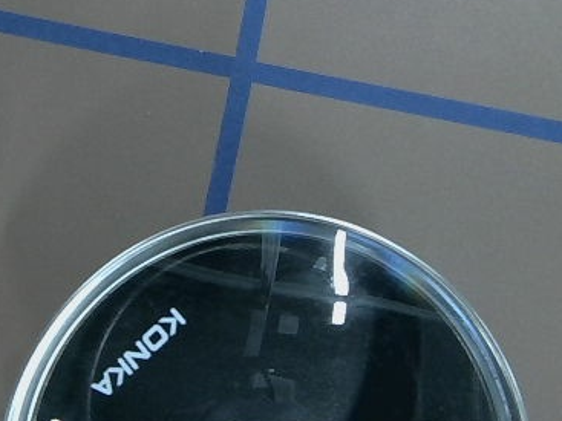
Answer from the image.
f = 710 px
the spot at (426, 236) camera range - 13.2 inches
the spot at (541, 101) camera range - 13.4 inches
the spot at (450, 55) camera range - 13.3 inches
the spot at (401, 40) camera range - 13.2 inches
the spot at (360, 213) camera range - 13.1 inches
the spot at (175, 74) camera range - 12.8 inches
